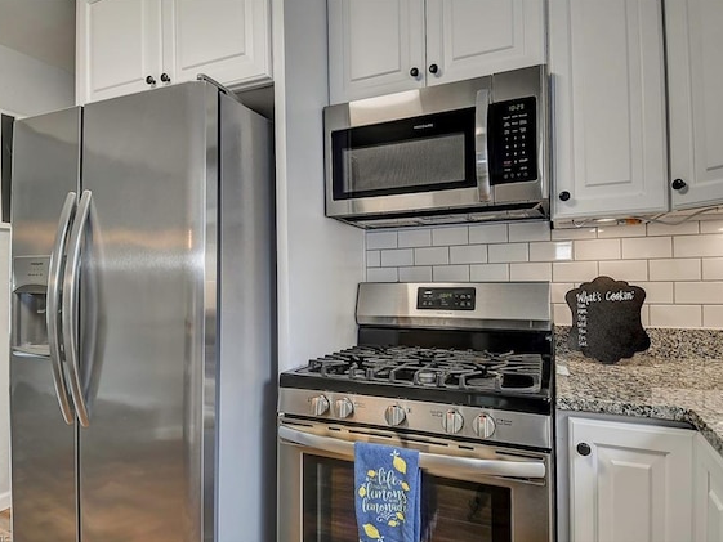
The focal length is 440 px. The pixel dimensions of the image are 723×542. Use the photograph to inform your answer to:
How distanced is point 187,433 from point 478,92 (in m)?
1.38

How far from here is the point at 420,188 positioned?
1.56 meters

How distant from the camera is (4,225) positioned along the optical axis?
250 cm

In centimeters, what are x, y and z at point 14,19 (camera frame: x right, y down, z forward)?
(-177, -129, 232)

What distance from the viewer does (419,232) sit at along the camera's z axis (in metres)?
1.97

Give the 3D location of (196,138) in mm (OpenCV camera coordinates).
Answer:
(-476, -385, 1294)

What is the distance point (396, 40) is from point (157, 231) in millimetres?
1102

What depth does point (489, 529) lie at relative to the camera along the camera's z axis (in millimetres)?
1148

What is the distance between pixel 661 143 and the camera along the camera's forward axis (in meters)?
1.31

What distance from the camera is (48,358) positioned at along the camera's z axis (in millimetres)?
1463

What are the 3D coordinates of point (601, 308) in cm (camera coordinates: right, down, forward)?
(86, 13, 155)

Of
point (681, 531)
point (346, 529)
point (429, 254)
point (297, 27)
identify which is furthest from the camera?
point (429, 254)

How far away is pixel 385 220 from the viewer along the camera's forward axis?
6.00ft

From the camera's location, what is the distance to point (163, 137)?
1.33 m

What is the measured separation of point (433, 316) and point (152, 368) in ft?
3.43

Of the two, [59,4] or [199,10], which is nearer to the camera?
[199,10]

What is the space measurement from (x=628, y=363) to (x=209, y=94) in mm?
1614

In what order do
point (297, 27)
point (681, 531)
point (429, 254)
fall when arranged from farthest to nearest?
point (429, 254), point (297, 27), point (681, 531)

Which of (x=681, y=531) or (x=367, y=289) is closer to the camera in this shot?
(x=681, y=531)

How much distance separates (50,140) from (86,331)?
2.17ft

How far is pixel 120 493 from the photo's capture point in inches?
53.6

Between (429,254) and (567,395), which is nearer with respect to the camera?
(567,395)

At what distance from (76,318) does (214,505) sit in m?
0.70
